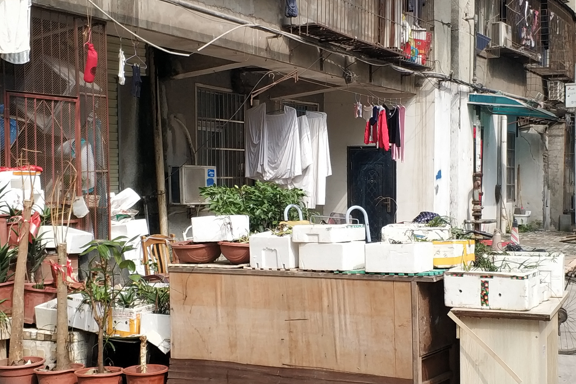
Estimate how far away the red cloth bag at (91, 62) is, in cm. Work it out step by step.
Opposite edges: (91, 42), (88, 83)
Real size: about 33.9 cm
Size in pixels = sqrt((91 - 88)^2 + (83 - 42)^2) = 41 px
Focal length: about 980 px
Distance from the camera = focal length * real size / size in pixels = 980 * 33.9 / 41 = 810.3 cm
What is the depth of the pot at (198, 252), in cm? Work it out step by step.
Opposite edges: (173, 252), (220, 252)
Real size: about 32.9 cm
Size in pixels = 220 - 173 = 47 px
Distance from the camera = focal length * real size / size in pixels = 980 * 32.9 / 47 = 686.0 cm
